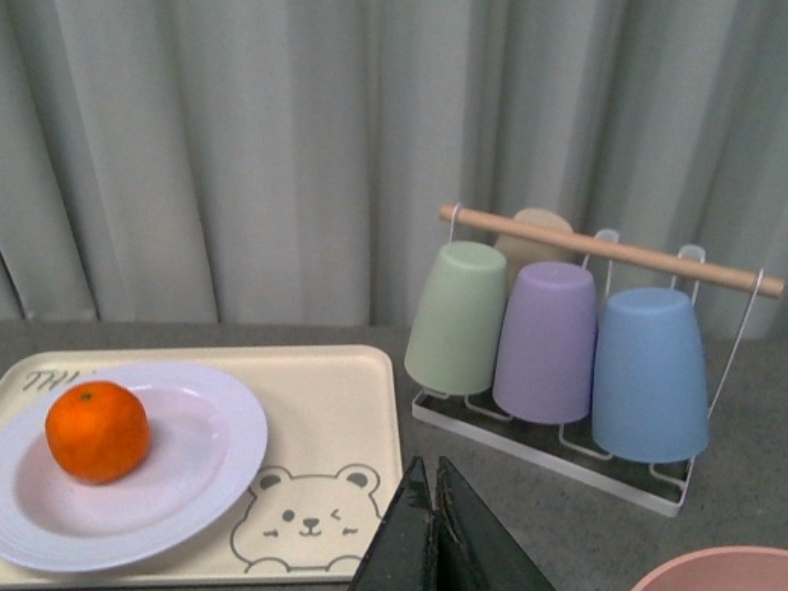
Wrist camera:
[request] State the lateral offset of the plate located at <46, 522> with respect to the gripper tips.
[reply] 23.8 cm left
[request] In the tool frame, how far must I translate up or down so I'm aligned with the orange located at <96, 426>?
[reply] 21.5 cm down
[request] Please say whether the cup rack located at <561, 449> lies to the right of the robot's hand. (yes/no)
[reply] yes
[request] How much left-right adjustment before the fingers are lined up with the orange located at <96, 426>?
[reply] 21.0 cm left
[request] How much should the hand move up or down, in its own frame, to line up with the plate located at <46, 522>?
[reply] 26.3 cm down
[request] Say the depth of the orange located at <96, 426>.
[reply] 45.0 cm
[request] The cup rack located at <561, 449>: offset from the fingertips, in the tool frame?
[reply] 15.5 cm right, 26.3 cm down, 31.1 cm forward
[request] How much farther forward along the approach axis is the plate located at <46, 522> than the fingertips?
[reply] 23.0 cm
